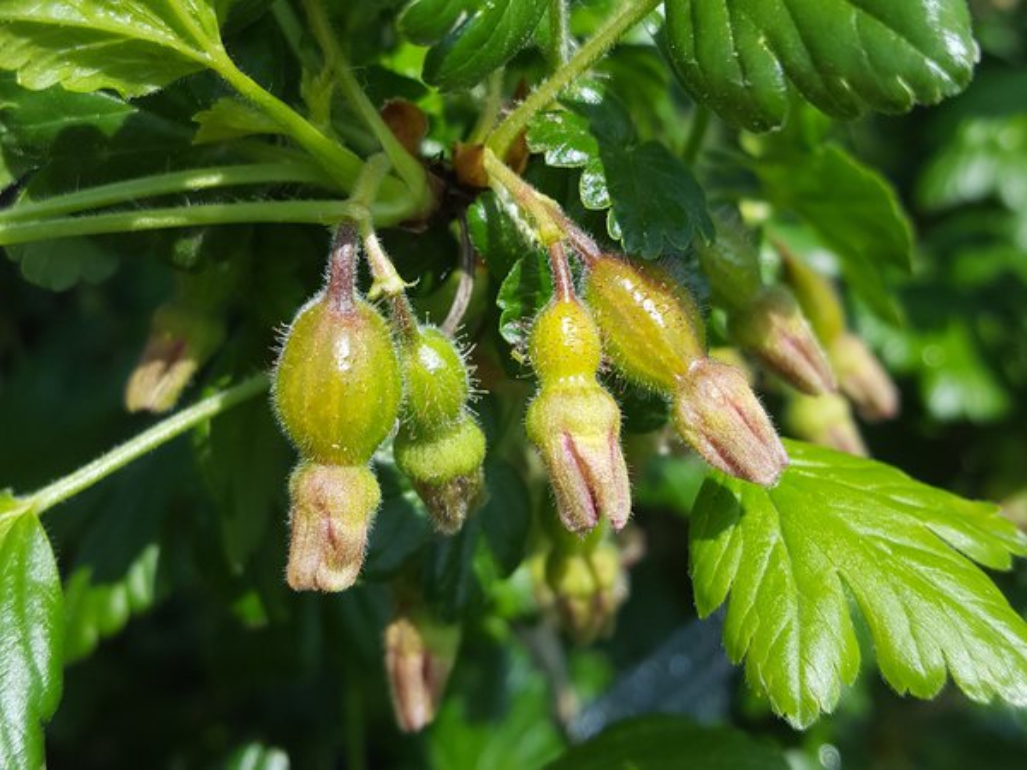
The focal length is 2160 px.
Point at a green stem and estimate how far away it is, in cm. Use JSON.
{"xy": [144, 444], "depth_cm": 14.4}
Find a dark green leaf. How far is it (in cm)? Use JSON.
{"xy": [623, 175], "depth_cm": 13.7}
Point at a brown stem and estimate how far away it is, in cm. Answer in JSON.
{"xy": [464, 281], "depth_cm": 14.1}
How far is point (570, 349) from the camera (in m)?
0.13
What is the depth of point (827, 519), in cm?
14.1
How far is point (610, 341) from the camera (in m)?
0.14
